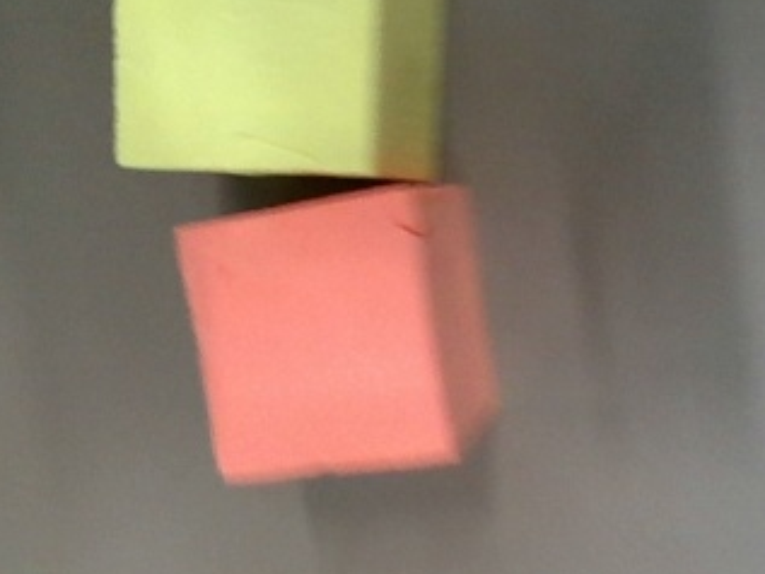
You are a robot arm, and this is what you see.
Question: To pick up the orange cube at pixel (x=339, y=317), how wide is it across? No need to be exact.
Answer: about 8 centimeters

